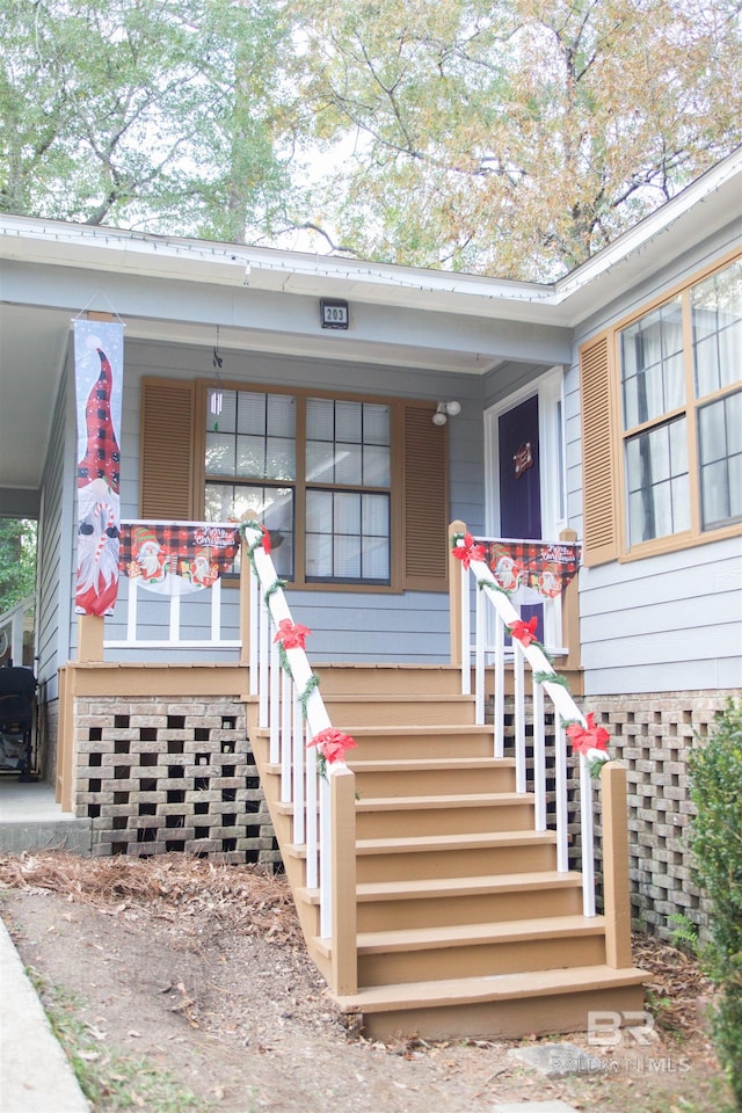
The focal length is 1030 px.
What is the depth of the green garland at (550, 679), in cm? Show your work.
Opposite edges: (533, 674), (568, 685)
Physical size ~ 17.2 cm
Size in pixels = sqrt((568 - 533)**2 + (685 - 674)**2) = 37 px
Depth = focal length * physical size / size in pixels = 1030 * 17.2 / 37 = 478.8 cm
